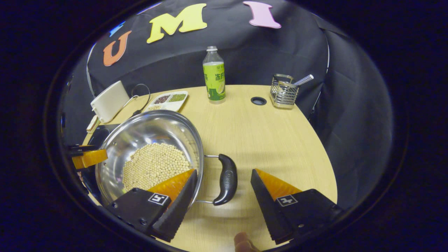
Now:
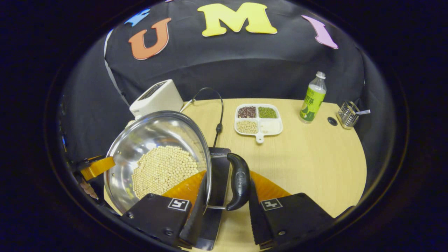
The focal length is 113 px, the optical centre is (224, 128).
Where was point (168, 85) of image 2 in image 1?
[115, 85]
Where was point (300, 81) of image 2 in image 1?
[234, 67]
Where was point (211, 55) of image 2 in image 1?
[151, 57]
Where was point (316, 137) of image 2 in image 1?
[219, 115]
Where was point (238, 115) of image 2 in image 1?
[154, 102]
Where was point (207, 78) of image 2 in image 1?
[149, 77]
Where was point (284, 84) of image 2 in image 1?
hidden
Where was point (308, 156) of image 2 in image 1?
hidden
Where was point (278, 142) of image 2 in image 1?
hidden
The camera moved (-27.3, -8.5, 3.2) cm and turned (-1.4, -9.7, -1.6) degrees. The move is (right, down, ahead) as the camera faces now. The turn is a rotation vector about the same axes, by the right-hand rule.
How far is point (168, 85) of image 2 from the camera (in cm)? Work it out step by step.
Match in image 1: (115, 85)
Lens distortion: too large to triangulate
Estimated depth ~ 38.6 cm
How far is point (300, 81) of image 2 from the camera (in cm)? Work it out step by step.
Match in image 1: (234, 67)
Lens distortion: too large to triangulate
Estimated depth ~ 47.0 cm
